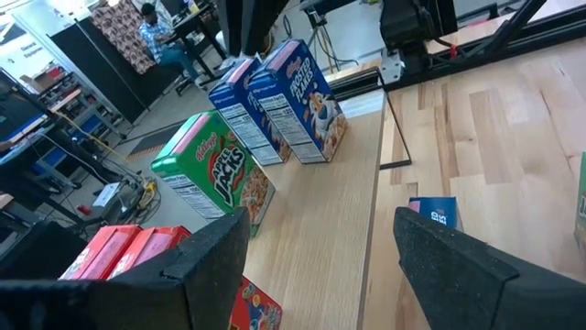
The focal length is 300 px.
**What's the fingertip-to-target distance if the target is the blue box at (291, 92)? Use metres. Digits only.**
0.219

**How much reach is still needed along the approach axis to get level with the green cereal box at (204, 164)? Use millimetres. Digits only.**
163

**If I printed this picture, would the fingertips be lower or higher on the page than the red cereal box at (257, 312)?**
higher

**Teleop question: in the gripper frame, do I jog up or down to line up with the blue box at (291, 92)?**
up

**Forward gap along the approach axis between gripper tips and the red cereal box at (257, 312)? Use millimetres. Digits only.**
69

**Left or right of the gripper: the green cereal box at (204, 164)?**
left

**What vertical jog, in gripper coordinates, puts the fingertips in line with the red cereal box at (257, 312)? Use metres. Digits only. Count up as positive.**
-0.117

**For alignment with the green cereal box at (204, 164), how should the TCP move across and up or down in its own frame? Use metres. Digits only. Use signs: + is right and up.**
(-0.095, -0.036)

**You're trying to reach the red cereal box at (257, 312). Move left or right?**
left

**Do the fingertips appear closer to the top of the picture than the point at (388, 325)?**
yes

